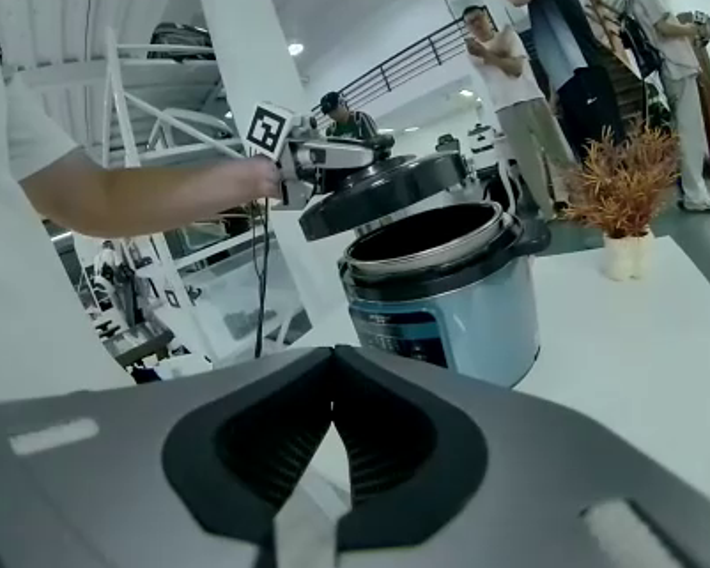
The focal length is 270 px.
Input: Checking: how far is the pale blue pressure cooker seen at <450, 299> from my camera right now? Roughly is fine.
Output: 25cm.
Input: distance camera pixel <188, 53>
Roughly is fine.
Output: 78cm.
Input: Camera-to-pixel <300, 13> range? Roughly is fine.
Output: 436cm.
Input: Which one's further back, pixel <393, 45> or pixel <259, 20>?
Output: Pixel <393, 45>.
